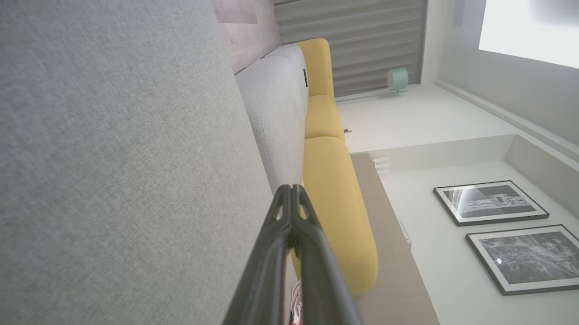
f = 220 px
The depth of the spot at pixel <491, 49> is 231cm.
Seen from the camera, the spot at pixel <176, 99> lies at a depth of 20cm.
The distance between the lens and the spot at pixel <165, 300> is 16cm.
